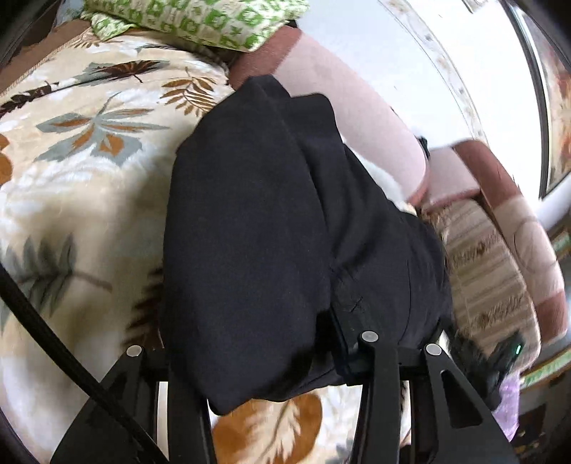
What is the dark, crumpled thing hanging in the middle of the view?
It is a piece of dark navy or black fabric, possibly a garment.
I'd like the distance from the camera to the pink sofa backrest at [360, 118]. No need to be exact.
51cm
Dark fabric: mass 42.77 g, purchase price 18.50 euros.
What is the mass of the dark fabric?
42.77 g
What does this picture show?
It shows a gripper holding a dark piece of fabric above a sofa covered with leaf-printed cloth.
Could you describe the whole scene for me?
A black gripper is holding up a bunched piece of dark cloth over a sofa. The seat is covered with a cream fabric printed with brown and grey leaves, and the backrest is pink and reddish-brown. A green patterned cushion lies near the top, and a striped cushion is on the right.
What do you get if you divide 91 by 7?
13
